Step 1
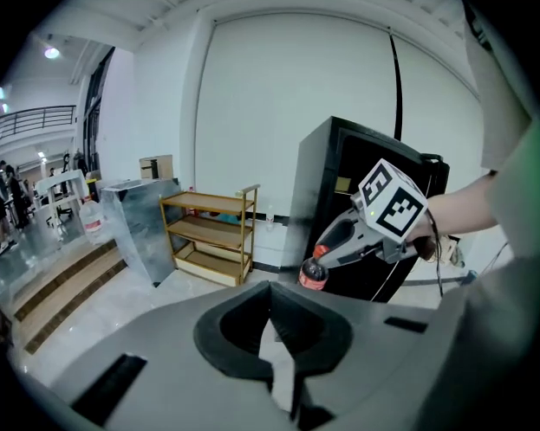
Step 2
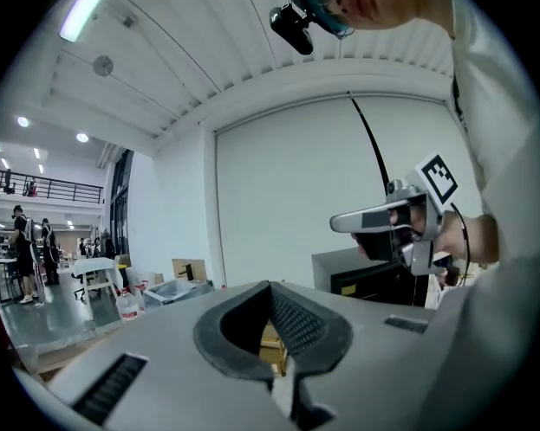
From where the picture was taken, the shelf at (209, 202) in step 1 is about 843 millimetres away.
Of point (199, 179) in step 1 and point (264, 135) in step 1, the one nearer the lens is point (264, 135) in step 1.
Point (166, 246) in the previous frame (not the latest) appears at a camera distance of 935 millimetres.
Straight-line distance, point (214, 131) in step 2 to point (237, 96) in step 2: 591 millimetres.
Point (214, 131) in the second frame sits 1603 millimetres from the camera.
